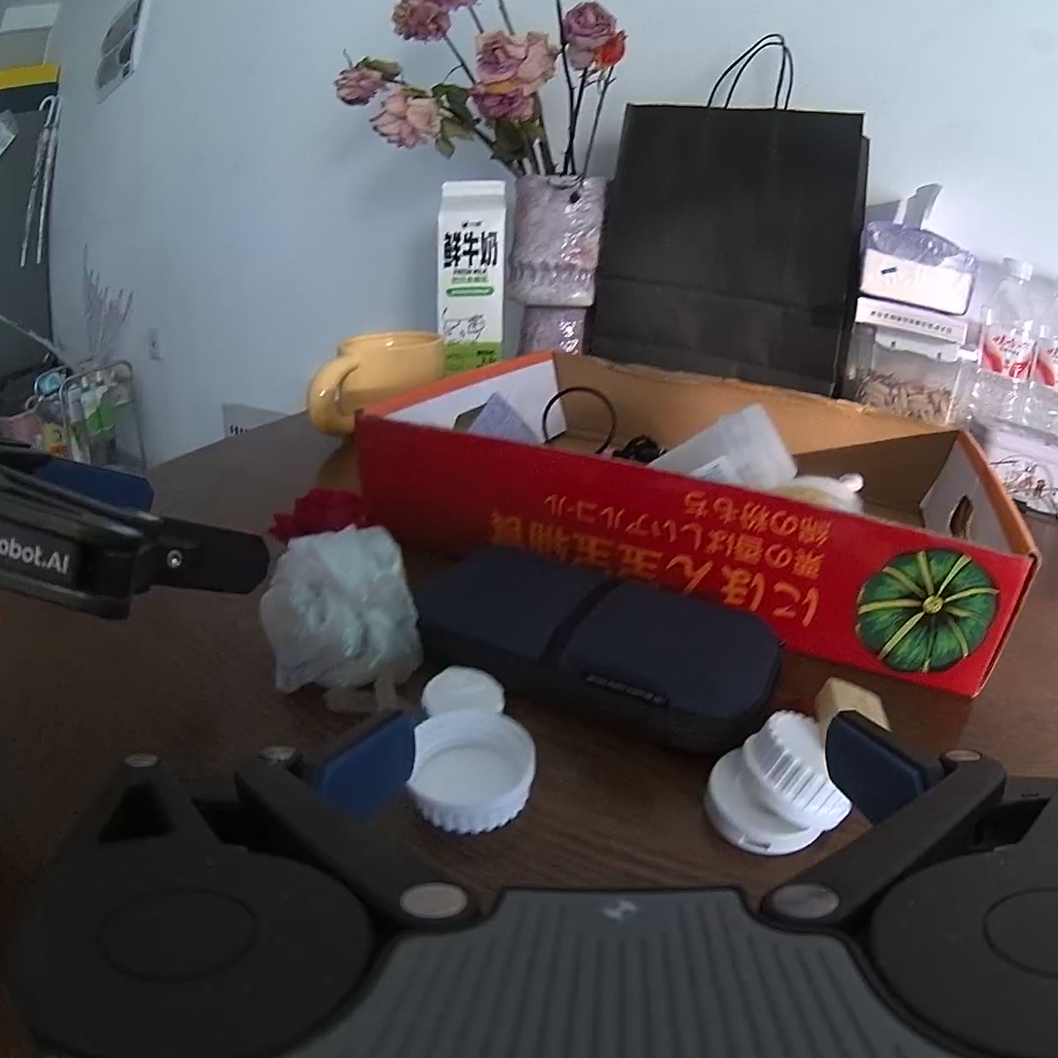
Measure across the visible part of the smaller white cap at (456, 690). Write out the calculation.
True span ~ 2.8 cm
Opposite edges: (423, 692), (502, 688)
Span in pixels = sqrt((502 - 423)**2 + (692 - 688)**2) = 79 px
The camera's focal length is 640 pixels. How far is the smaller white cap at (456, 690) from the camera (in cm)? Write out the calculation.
Distance from the camera = focal length * true span / span in pixels = 640 * 2.8 / 79 = 22.7 cm
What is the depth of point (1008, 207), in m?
0.48
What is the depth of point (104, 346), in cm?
138.1
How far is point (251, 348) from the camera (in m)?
1.06
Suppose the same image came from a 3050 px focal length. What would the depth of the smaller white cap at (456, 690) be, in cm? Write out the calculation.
Distance from the camera = focal length * true span / span in pixels = 3050 * 2.8 / 79 = 108.1 cm
